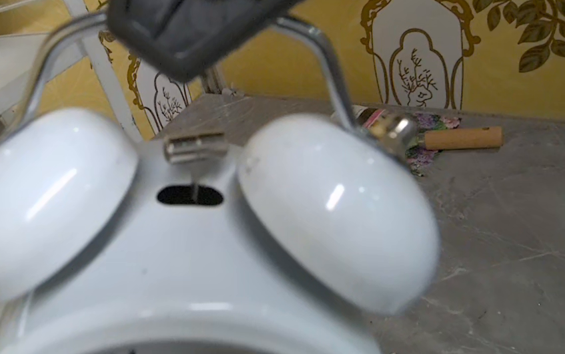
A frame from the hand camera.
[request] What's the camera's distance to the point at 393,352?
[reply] Approx. 43 centimetres
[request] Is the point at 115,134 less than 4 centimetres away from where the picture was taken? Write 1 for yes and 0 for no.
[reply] 0
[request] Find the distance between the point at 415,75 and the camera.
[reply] Approx. 75 centimetres
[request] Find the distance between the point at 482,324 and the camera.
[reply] Approx. 44 centimetres
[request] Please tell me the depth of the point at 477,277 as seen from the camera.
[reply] Approx. 48 centimetres
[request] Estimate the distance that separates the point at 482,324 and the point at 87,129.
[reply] Approx. 43 centimetres
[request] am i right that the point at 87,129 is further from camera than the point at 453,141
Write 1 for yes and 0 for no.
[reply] 0
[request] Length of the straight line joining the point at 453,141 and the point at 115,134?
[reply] Approx. 58 centimetres
